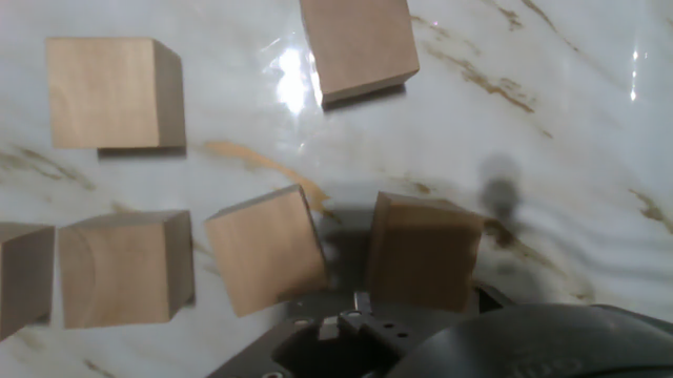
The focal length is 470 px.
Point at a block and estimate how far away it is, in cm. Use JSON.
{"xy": [116, 75], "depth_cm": 26.4}
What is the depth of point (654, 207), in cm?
35.6
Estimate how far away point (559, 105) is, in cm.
34.3
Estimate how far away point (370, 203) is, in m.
0.339
